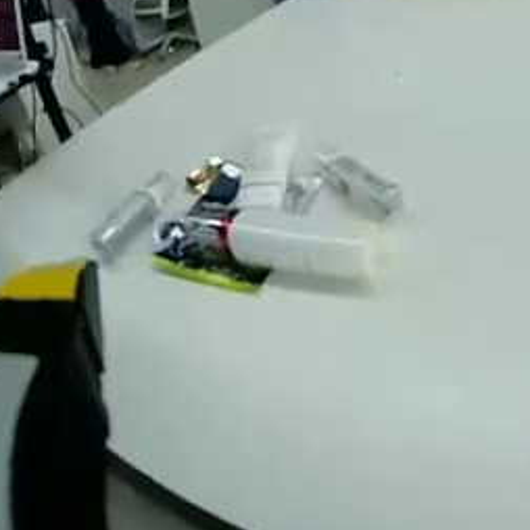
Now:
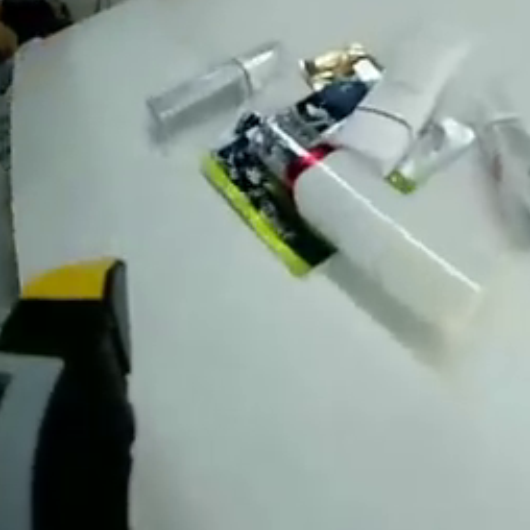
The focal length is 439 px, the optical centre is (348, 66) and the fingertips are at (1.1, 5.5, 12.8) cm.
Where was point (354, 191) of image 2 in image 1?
[266, 229]
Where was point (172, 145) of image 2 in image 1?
[119, 261]
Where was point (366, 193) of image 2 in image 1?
[275, 226]
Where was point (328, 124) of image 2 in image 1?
[224, 206]
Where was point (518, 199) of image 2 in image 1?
[365, 194]
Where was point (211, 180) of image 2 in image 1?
[163, 270]
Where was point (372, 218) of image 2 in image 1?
[287, 238]
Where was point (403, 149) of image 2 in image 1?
[282, 198]
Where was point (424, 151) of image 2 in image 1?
[293, 200]
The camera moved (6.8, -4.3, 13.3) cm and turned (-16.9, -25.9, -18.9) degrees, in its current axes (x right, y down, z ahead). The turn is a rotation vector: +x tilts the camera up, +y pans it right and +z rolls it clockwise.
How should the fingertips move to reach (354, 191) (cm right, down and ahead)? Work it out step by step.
Same point in image 1: (266, 229)
Lens distortion: large, but it mostly cancels out here
Corrected for the turn = (266, 229) rotated by (16.9, 25.9, 18.9) degrees = (439, 92)
Disparity in y = 92 - 191 = -99 px
Pixels from centre = 92 - 66 = 26 px
Depth = (focal length × move down - pixels from centre × move ahead) / disparity = (439 × (-4.3) - 26 × 13.3) / (-99) = (-1887.7 - 345.8) / (-99) = -2233.5 / (-99) = 22.6 cm
Right of the camera ≈ 0.3 cm
Down from the camera ≈ 6.6 cm
Offset = (right, down, depth) - fingertips = (0.3, 6.6, 22.6) - (1.1, 5.5, 12.8) = (-0.8, 1.1, 9.8) cm
Between the fingers? no
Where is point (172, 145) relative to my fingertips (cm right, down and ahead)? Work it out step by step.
Same point in image 1: (119, 261)
Lens distortion: too large to triangulate
Depth ≈ 31.7 cm
Right of the camera ≈ -13.7 cm
Down from the camera ≈ 6.1 cm
Offset = (right, down, depth) - fingertips = (-13.7, 6.1, 31.7) - (1.1, 5.5, 12.8) = (-14.8, 0.6, 18.9) cm
Between the fingers? no
